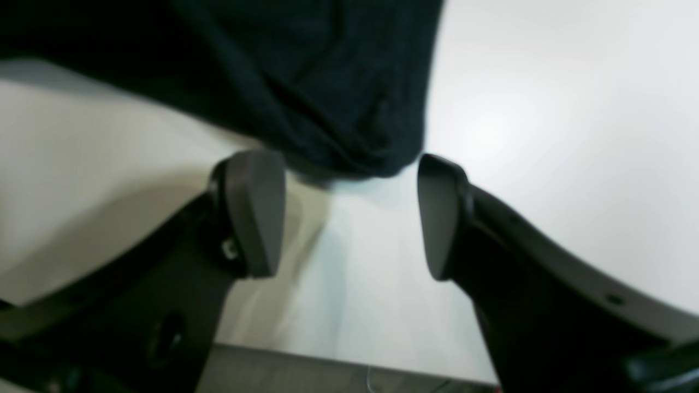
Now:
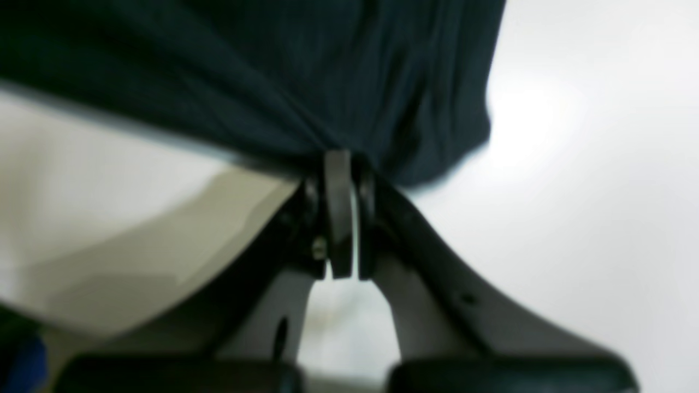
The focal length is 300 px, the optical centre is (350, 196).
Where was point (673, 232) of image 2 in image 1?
[606, 217]
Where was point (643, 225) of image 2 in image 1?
[580, 212]
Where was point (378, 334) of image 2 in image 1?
[372, 318]
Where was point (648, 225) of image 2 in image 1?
[584, 212]
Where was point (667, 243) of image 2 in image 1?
[603, 226]
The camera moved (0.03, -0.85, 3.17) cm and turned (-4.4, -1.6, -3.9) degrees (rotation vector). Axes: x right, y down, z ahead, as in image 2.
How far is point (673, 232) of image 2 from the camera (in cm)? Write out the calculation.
Match in image 1: (606, 217)
Lens distortion: too large to triangulate
Depth by eye ≈ 14.6 cm
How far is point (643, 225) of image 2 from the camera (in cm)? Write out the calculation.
Match in image 1: (580, 212)
Lens distortion: small
With the camera's turn undone = (580, 212) rotated by (4.4, 1.6, 3.9) degrees = (592, 205)
Shift in x = 592 − 643 = -51 px
Pixels from centre = 592 − 350 = 242 px
Depth = (focal length × move right − pixels from centre × move ahead) ÷ shift = (300 × 0.03 − 242 × 3.17) ÷ (-51) = (9 − 767.14) ÷ (-51) = -758.14 ÷ (-51) = 14.9 cm
